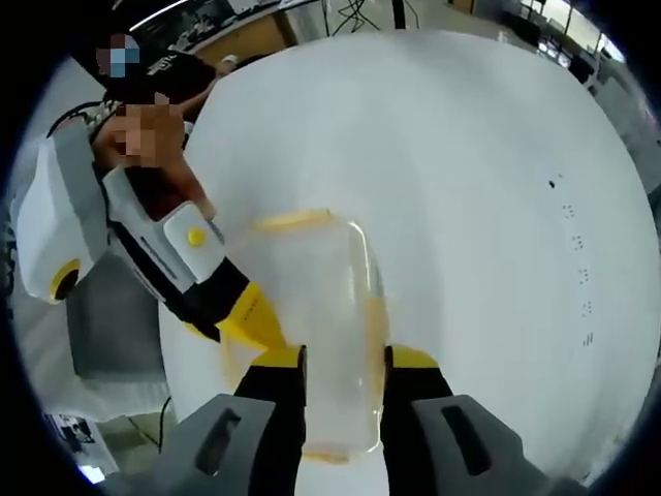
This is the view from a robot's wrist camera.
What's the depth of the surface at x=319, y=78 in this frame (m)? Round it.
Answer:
0.29 m
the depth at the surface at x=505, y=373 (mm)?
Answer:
144 mm
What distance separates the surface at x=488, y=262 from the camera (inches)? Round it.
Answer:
7 in
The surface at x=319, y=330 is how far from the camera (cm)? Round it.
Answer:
20 cm
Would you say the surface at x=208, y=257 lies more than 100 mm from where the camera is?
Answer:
no
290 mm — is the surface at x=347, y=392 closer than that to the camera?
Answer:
yes
